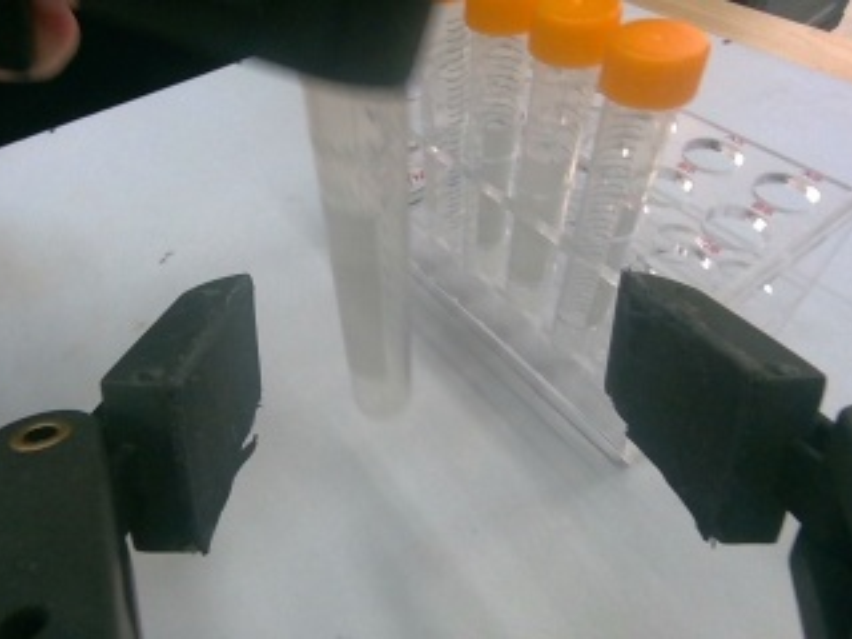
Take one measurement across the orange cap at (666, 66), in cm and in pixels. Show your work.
Actual size: about 2.0 cm
Edges: (605, 54), (701, 73)
Size in the image = sqrt((701 - 605)^2 + (73 - 54)^2) = 98 px
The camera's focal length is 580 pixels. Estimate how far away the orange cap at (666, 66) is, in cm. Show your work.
Distance = focal length * actual size / size in the image = 580 * 2.0 / 98 = 11.8 cm
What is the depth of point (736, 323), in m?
0.083
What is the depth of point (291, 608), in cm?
16.7
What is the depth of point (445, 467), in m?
0.193
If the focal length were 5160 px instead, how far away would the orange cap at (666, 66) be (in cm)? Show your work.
Distance = focal length * actual size / size in the image = 5160 * 2.0 / 98 = 105.3 cm
